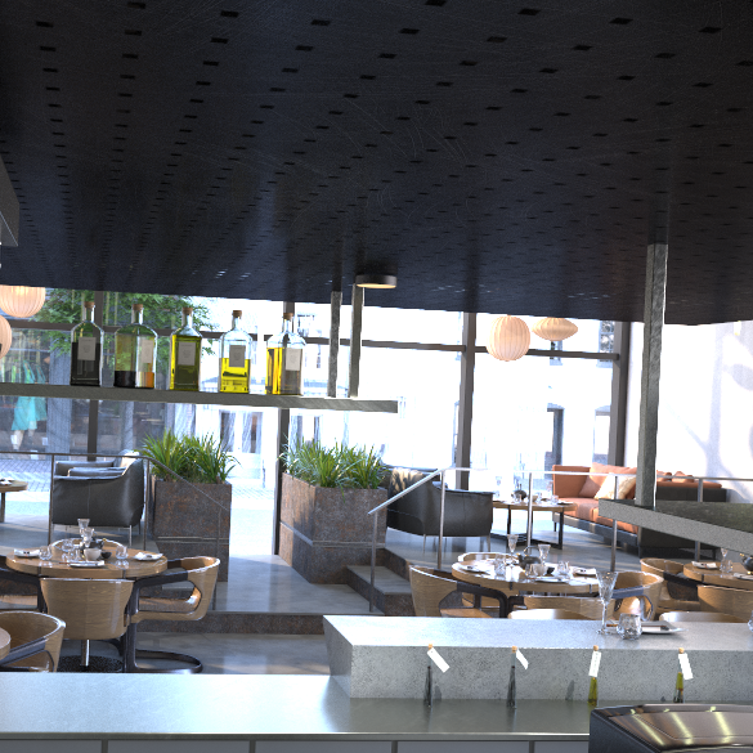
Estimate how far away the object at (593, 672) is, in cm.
394.1
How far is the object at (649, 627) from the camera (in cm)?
437.6
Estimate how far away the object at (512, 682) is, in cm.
389.2
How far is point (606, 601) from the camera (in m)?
4.260
